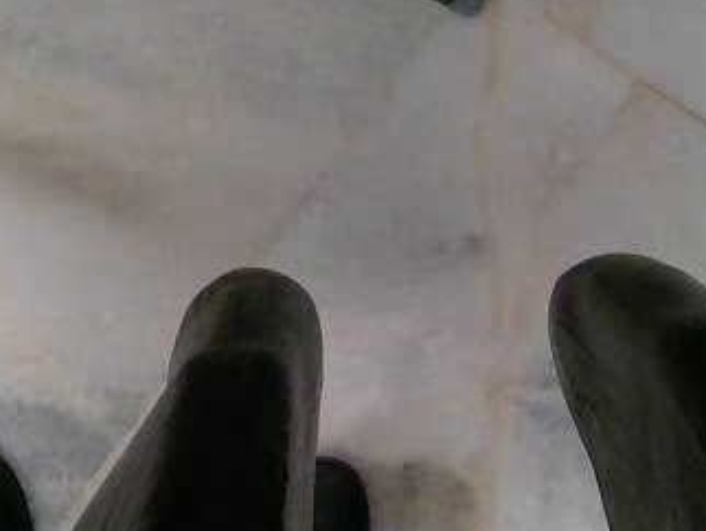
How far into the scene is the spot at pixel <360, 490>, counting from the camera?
64 cm
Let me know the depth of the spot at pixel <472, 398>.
64 cm
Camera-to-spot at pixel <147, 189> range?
66 cm
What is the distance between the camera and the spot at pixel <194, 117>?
66 cm
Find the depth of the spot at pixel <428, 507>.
64 cm
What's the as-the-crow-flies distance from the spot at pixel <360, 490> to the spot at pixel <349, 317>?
12 cm
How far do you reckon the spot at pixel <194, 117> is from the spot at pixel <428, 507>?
33 cm
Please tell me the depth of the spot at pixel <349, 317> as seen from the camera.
65 cm
